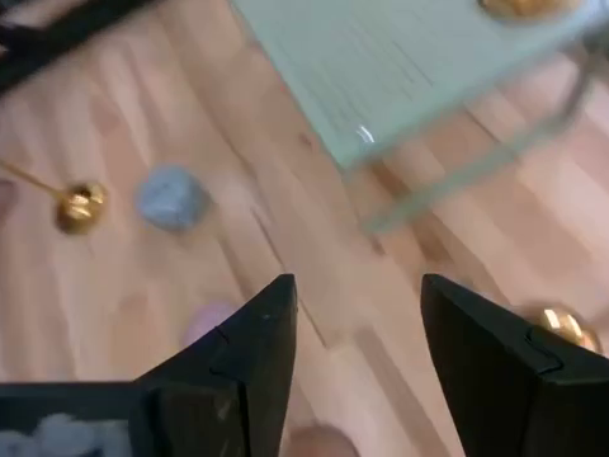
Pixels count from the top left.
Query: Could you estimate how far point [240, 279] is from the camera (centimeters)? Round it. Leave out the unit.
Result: 39
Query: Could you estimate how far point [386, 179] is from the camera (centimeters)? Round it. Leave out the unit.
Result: 39
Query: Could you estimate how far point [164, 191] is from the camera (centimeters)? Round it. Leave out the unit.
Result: 41
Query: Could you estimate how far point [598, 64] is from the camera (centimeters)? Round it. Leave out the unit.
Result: 29
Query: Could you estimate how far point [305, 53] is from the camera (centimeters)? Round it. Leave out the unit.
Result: 29
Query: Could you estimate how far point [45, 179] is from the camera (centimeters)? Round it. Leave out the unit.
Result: 52
